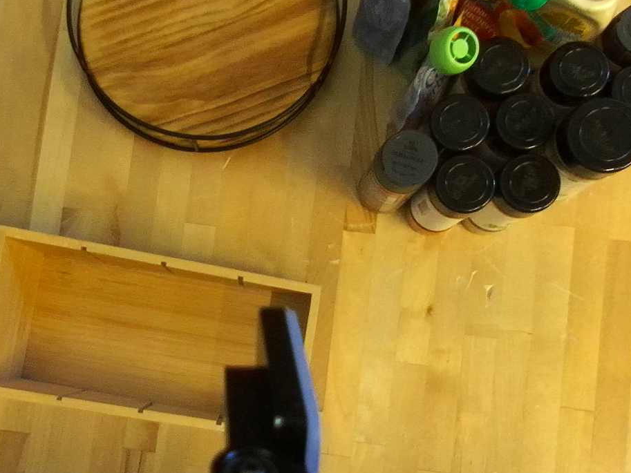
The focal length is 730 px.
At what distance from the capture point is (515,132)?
569 millimetres

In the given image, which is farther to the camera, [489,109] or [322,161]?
[322,161]

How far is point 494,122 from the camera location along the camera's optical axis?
573mm

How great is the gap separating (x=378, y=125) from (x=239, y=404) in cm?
56.6

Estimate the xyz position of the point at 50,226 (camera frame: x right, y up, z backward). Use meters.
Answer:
(-0.240, 0.010, -0.632)

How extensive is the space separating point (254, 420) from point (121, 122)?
1.825ft

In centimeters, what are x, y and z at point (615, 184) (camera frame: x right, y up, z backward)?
(25.5, 4.4, -68.2)

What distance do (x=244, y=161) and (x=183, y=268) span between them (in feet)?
0.464

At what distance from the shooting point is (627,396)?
2.147 feet

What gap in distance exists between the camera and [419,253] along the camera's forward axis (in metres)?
0.657

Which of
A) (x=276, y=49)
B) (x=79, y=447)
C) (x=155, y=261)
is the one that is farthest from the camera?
(x=276, y=49)

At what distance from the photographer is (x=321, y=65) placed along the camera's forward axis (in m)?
0.651

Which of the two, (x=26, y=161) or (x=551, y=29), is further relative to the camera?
(x=26, y=161)

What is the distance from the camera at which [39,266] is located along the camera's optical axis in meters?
0.595

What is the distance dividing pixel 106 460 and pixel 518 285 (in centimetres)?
38.8

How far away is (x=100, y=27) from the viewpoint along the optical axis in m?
0.638

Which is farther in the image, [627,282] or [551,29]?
[627,282]

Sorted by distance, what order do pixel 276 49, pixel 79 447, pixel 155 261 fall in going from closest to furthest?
1. pixel 155 261
2. pixel 79 447
3. pixel 276 49

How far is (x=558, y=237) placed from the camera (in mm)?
670

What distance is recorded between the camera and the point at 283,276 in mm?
643

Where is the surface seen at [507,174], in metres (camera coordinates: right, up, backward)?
(0.137, 0.044, -0.564)

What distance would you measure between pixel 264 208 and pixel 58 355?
0.225m

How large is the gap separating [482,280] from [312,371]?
6.57 inches
